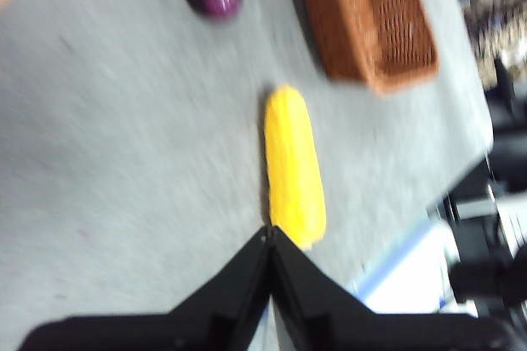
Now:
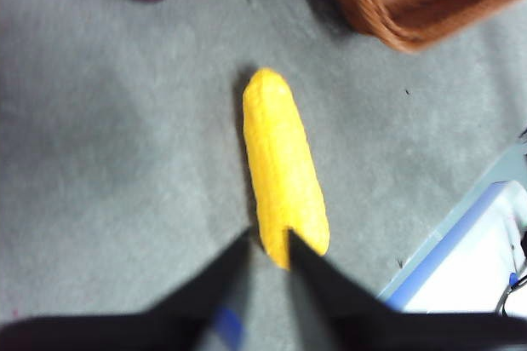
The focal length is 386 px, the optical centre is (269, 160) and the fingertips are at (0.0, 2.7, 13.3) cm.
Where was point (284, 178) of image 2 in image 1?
[297, 170]
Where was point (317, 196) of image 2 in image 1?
[319, 190]
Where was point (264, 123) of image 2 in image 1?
[286, 128]
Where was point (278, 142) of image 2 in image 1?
[296, 142]
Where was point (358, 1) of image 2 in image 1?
[351, 48]
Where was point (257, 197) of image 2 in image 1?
[272, 183]
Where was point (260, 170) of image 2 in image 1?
[279, 162]
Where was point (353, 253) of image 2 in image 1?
[331, 251]
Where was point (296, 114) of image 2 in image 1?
[309, 125]
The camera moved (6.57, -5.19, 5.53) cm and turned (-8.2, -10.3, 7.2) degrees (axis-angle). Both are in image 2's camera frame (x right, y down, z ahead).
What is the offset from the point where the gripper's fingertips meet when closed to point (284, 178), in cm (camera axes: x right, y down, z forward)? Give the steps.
Match in image 1: (297, 170)
Lens distortion: small
Corrected for the turn = (297, 170) rotated by (8.2, 10.3, -7.2) degrees = (366, 106)
Shift in x = 366 - 284 = 82 px
Pixels from centre = 366 - 269 = 97 px
Depth = (focal length · move right - pixels from centre · move ahead) / shift = (386 · 6.57 - 97 · 5.53) / 82 = (2536.02 - 536.41) / 82 = 1999.61 / 82 = 24.4 cm
Right of the camera = (x - centre x) · depth / focal length = (284 - 269) · 24.4 / 386 = 0.9 cm
Down from the camera = (y - centre y) · depth / focal length = (178 - 160) · 24.4 / 386 = 1.1 cm
From the fingertips = (right, down, depth) - fingertips = (0.9, 1.1, 24.4) - (0.0, 2.7, 13.3) = (0.9, -1.6, 11.1) cm
Between the fingers? no
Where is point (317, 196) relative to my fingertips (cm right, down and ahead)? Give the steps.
Match in image 1: (319, 190)
Lens distortion: small
Corrected for the turn = (319, 190) rotated by (8.2, 10.3, -7.2) degrees = (392, 123)
Shift in x = 392 - 317 = 75 px
Pixels from centre = 392 - 269 = 123 px
Depth = (focal length · move right - pixels from centre · move ahead) / shift = (386 · 6.57 - 123 · 5.53) / 75 = (2536.02 - 680.19) / 75 = 1855.83 / 75 = 24.7 cm
Right of the camera = (x - centre x) · depth / focal length = (317 - 269) · 24.7 / 386 = 3.1 cm
Down from the camera = (y - centre y) · depth / focal length = (196 - 160) · 24.7 / 386 = 2.3 cm
From the fingertips = (right, down, depth) - fingertips = (3.1, 2.3, 24.7) - (0.0, 2.7, 13.3) = (3.1, -0.4, 11.4) cm
Between the fingers? no
